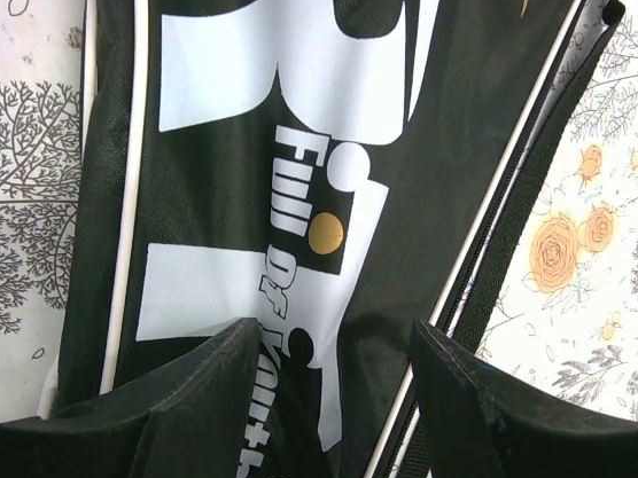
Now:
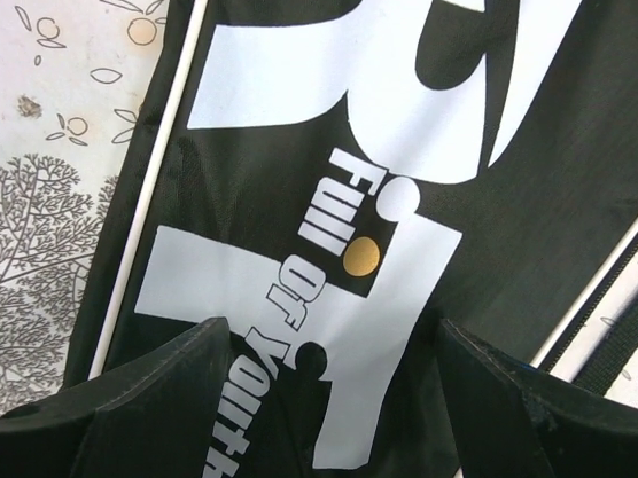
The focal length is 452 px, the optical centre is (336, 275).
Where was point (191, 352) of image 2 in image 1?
on the gripper
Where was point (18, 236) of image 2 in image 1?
[20, 161]
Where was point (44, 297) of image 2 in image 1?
[25, 232]
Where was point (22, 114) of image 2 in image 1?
[70, 43]
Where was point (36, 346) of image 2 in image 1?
out of view
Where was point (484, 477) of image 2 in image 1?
on the gripper
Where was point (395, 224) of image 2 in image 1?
moved
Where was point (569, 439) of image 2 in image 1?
on the gripper
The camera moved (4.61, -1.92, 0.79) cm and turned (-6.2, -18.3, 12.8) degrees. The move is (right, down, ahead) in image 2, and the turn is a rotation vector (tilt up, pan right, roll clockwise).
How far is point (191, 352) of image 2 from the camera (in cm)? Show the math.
Match in image 1: it moves with the camera, so can't triangulate
Depth by eye ≈ 11.5 cm
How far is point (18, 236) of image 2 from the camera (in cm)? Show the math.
Match in image 1: (20, 161)
Lens distortion: small
Without the rotation = (20, 161) rotated by (6.2, 18.3, -12.8) degrees = (176, 179)
Disparity in x = 176 − 18 = 158 px
Pixels from centre = 176 − 336 = -160 px
Depth = (focal length × move right − pixels from centre × move ahead) ÷ disparity = (452 × 4.61 − (-160) × 0.79) ÷ 158 = (2083.72 − (-126.4)) ÷ 158 = 2210.12 ÷ 158 = 14.0 cm
